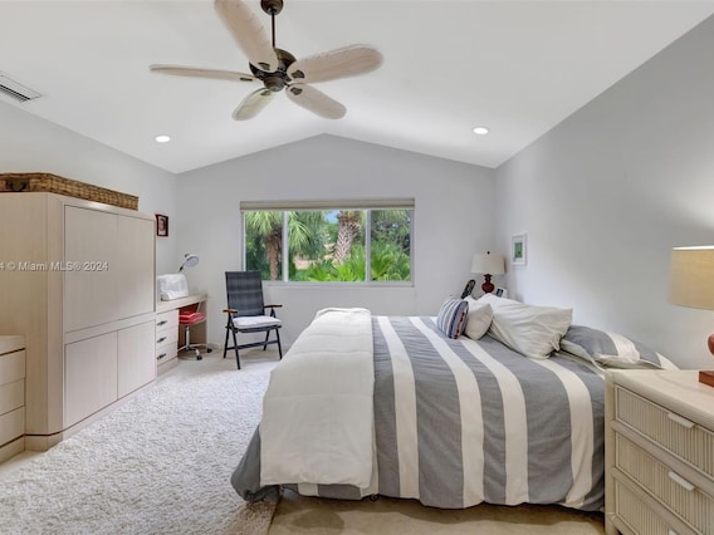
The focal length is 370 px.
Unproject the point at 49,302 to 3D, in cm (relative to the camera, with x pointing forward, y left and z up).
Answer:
(223, 190, -21)

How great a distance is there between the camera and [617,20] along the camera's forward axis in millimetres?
1787

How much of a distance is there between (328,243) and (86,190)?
270cm

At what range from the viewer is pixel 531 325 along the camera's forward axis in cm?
215

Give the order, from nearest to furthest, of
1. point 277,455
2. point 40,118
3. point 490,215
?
point 277,455 < point 40,118 < point 490,215

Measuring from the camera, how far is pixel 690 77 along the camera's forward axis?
177cm

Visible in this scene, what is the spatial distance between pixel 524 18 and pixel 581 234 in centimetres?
150

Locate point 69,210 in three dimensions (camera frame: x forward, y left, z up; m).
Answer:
(2.37, 1.88, 0.38)

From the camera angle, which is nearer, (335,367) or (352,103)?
(335,367)

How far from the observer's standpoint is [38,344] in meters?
2.22

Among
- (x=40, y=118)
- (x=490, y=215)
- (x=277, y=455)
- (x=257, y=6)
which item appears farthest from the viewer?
(x=490, y=215)

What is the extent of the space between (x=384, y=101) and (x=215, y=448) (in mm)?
2966

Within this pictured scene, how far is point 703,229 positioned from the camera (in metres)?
1.72

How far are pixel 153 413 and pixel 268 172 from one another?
303cm

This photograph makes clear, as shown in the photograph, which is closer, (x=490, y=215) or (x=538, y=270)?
(x=538, y=270)

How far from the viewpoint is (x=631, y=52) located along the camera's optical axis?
6.53 feet

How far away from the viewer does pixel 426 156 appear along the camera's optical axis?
4.56 meters

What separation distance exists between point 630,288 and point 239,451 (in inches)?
98.3

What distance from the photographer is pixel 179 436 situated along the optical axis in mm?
2373

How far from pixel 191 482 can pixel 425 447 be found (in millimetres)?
1234

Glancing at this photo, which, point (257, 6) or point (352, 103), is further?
point (352, 103)

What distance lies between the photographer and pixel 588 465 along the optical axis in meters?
1.60

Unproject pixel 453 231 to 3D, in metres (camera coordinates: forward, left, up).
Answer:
(4.56, -1.18, 0.44)
